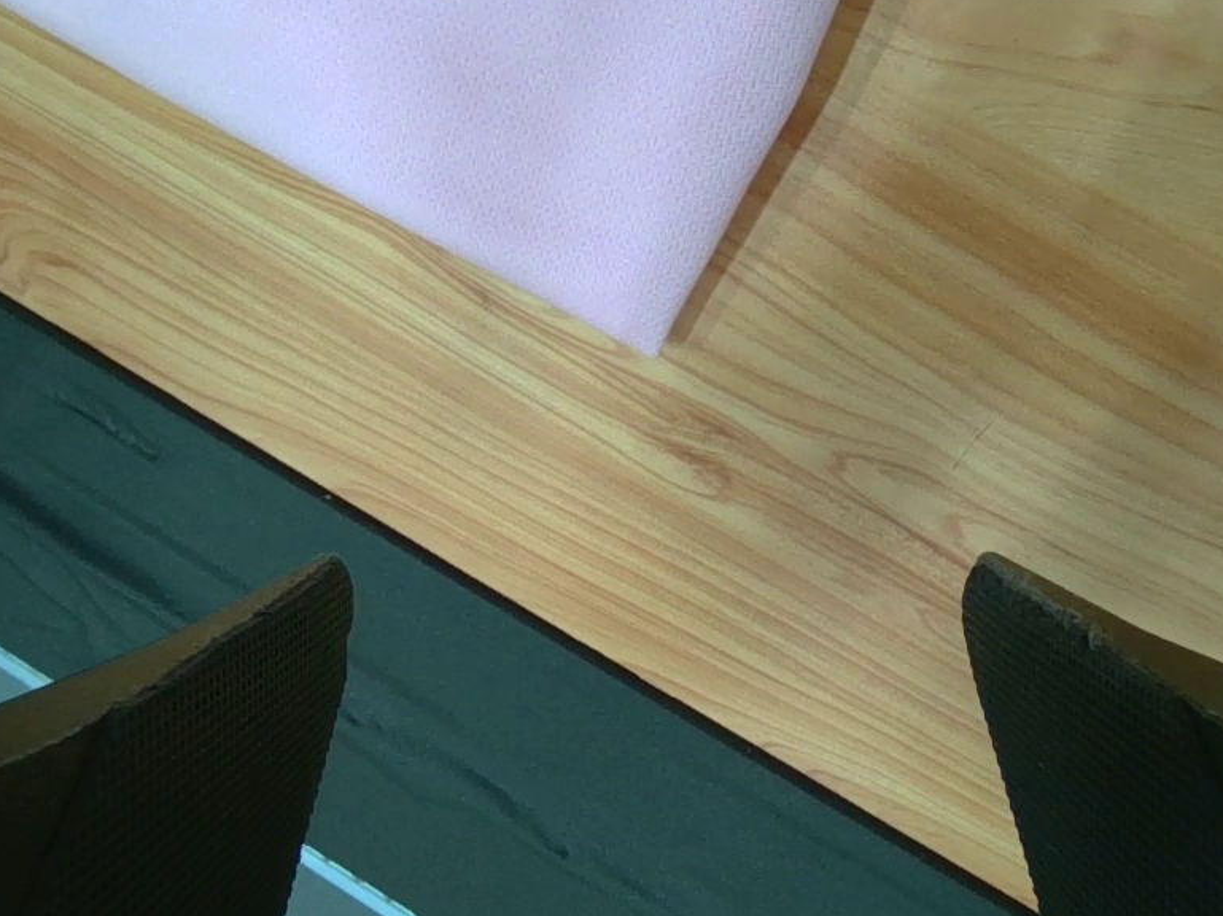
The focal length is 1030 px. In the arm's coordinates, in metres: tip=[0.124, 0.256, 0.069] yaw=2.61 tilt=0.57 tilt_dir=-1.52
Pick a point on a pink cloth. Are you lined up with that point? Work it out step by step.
Pink cloth: pixel (508, 48)
Going straight down, the gripper lands at: (766, 418)
Offset right in the image ~ -0.050 m
Offset up in the image ~ 0.067 m
Image right, in the arm's axes = (cos(yaw), sin(yaw)) = (cos(2.61), sin(2.61)) = (-0.862, 0.507)
Image up, in the arm's axes = (-sin(yaw), cos(yaw)) = (-0.507, -0.862)
Move = offset right * image right + offset up * image up = -0.050 * (-0.862, 0.507) + 0.067 * (-0.507, -0.862) = (0.009, -0.083) m
New position = tip + move = (0.124, 0.256) + (0.009, -0.083) = (0.133, 0.173) m
Distance to move = sqrt(0.009**2 + (-0.083)**2) = 0.083 m
Lined up (within 0.02 m)? 0.083 >= 0.02, so no
